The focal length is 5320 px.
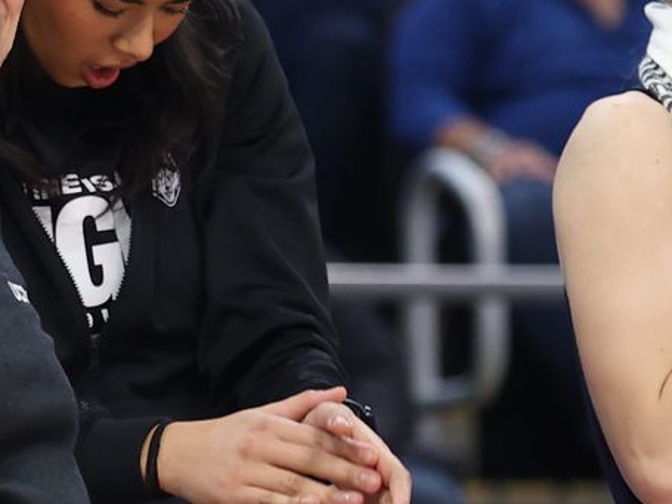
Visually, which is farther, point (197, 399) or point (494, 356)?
point (494, 356)

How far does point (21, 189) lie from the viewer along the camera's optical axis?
17.6 feet

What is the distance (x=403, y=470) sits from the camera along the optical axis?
5035 mm

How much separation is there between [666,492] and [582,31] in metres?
8.15

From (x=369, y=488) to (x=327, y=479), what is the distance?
41 millimetres

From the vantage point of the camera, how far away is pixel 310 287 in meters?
5.64

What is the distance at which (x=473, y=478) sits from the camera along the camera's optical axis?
12.0 meters

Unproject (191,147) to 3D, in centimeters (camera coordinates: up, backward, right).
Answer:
(11, -558, -15)

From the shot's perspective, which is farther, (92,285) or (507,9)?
(507,9)

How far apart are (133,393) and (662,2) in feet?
2.27

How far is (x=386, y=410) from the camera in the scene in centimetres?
1098

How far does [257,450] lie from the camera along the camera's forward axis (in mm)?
4912

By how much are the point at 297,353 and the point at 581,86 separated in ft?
24.6

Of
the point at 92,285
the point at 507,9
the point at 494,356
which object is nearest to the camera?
the point at 92,285

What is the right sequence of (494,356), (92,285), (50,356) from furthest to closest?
(494,356)
(92,285)
(50,356)

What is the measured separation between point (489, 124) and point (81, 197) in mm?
7557

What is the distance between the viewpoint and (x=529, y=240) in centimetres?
1170

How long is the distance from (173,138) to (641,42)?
0.66 metres

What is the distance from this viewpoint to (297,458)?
4.90 m

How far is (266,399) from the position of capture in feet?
17.9

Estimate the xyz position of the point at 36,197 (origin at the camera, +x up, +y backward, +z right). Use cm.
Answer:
(6, -543, -31)

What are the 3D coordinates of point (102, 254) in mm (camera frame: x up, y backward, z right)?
(-3, -5462, -240)
